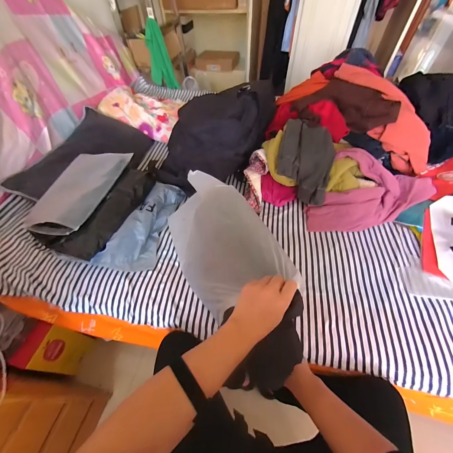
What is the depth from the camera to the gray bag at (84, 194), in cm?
84.0
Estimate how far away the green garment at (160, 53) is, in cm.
144.1
